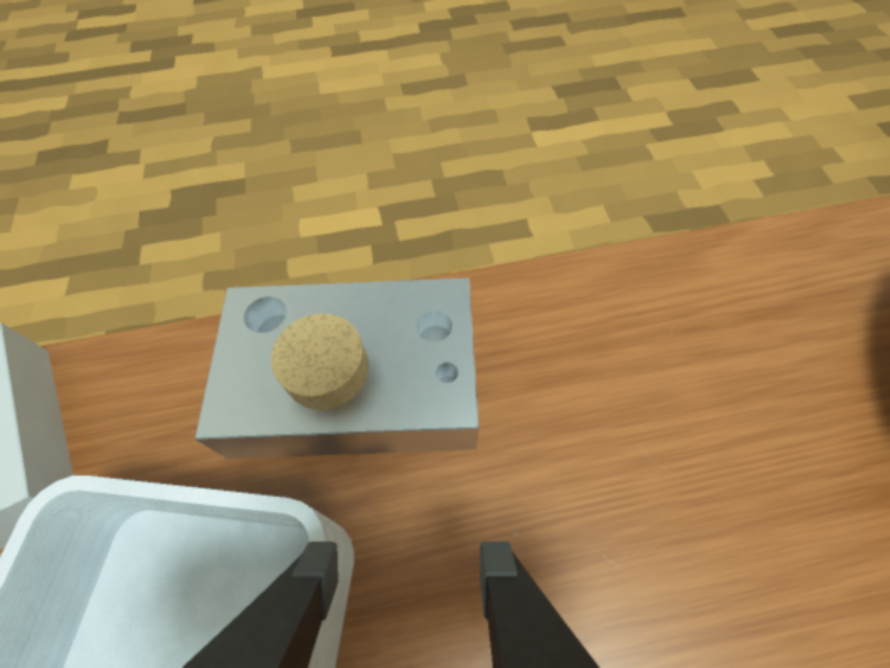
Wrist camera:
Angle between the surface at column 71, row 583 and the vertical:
0 deg
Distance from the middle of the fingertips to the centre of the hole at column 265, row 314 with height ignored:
0.124 m
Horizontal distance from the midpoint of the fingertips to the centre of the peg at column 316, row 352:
0.085 m
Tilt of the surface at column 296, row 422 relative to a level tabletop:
0 deg
